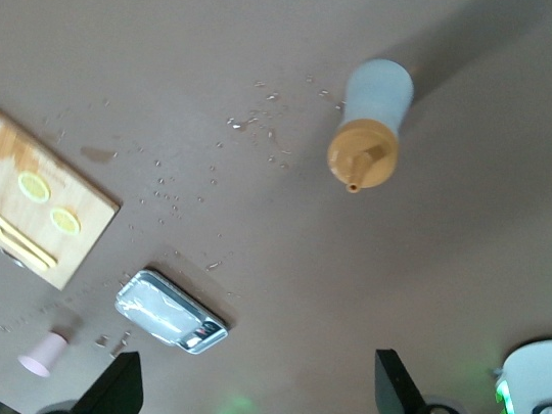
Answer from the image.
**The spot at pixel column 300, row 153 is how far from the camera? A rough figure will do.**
20 inches

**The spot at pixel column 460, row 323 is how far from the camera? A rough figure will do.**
23 inches

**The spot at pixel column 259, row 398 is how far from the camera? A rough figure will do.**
36 inches

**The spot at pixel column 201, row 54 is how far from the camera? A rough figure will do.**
18 inches

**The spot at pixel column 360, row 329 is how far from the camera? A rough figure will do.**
26 inches

